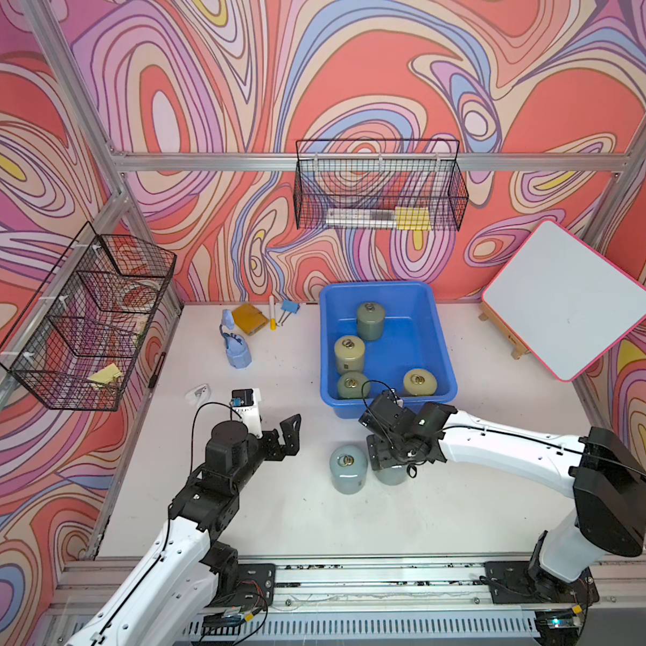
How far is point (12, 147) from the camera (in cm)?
65.9
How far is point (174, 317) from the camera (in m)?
1.25
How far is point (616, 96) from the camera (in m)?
0.82
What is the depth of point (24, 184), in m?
0.68
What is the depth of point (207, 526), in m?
0.55
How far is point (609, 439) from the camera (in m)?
0.47
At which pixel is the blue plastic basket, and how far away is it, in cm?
(412, 362), 106.9 cm
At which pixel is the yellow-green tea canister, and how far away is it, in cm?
(416, 382), 93.0 cm
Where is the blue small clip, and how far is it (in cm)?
(289, 307), 121.5 cm
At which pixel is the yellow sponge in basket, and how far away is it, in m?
(110, 372), 0.727 m
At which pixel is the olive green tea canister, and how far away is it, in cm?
(349, 351), 99.9 cm
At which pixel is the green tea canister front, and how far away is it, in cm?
(350, 384), 92.5 cm
